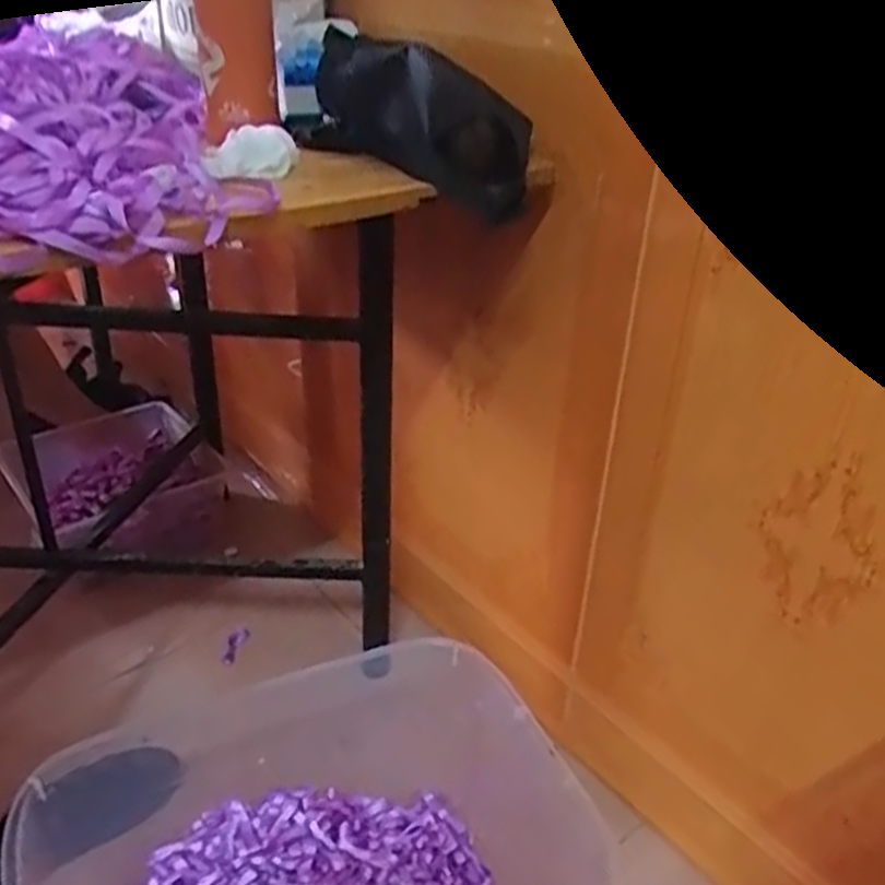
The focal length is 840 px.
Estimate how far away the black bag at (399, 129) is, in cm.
77.6
